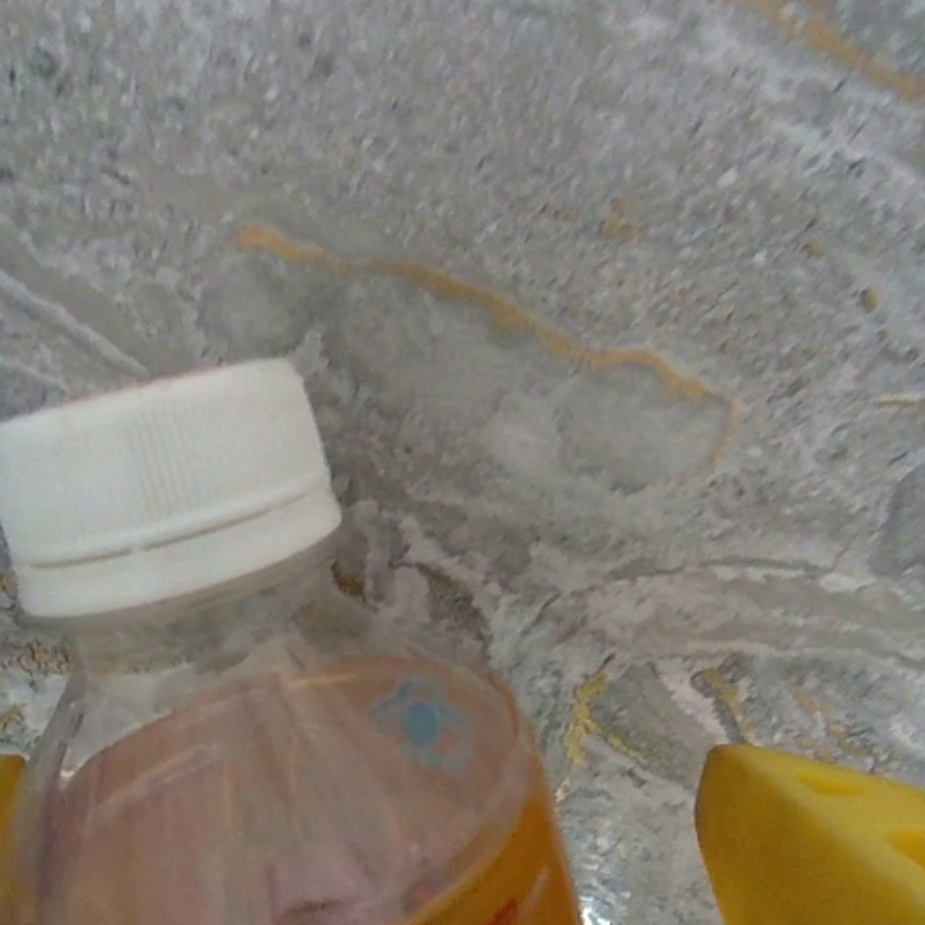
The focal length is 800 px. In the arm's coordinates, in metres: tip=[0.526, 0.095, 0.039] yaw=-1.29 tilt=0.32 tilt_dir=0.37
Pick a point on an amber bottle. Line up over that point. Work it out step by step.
Amber bottle: pixel (285, 804)
Going straight down, the gripper lands at: (372, 726)
Error right in the picture ~ -0.006 m
Error up in the picture ~ 0.015 m (measured parallel to the ground, though from here the point appears below the landing spot)
Picture right, in the arm's axes = (cos(yaw), sin(yaw)) = (cos(-1.29), sin(-1.29)) = (0.277, -0.961)
Picture up, in the arm's axes = (-sin(yaw), cos(yaw)) = (0.961, 0.277)
Move = error right * picture right + error up * picture up = -0.006 * (0.277, -0.961) + 0.015 * (0.961, 0.277) = (0.013, 0.010) m
Target = tip + move = (0.526, 0.095) + (0.013, 0.010) = (0.539, 0.105) m
Distance to move = sqrt(0.013**2 + 0.010**2) = 0.016 m
Lined up before the move (within 0.02 m)? 0.016 < 0.02, so yes
